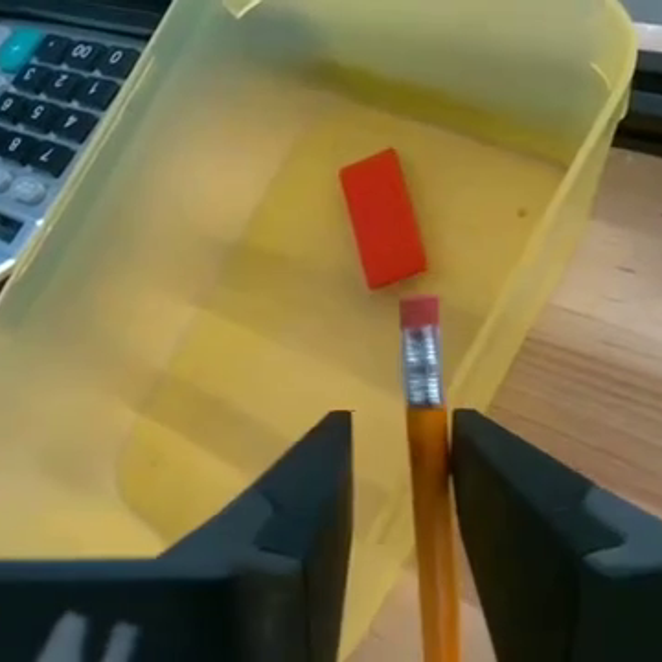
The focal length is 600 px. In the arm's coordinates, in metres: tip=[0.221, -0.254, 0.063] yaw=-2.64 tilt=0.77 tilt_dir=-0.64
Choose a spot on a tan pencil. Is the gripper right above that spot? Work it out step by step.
Tan pencil: pixel (427, 462)
Spot straight below the gripper: (409, 432)
Gap right in the image ≈ 0.005 m
Gap up in the image ≈ -0.006 m
Image right, in the arm's axes = (cos(yaw), sin(yaw)) = (cos(-2.64), sin(-2.64)) = (-0.877, -0.481)
Image up, in the arm's axes = (-sin(yaw), cos(yaw)) = (0.481, -0.877)
Move = gap right × image right + gap up × image up = 0.005 × (-0.877, -0.481) + (-0.006) × (0.481, -0.877) = (-0.007, 0.003) m
New position = tip + move = (0.221, -0.254) + (-0.007, 0.003) = (0.214, -0.251) m
Distance to move = √((-0.007)² + 0.003²) = 0.008 m
Lined up (within 0.02 m)? 0.008 < 0.02, so yes
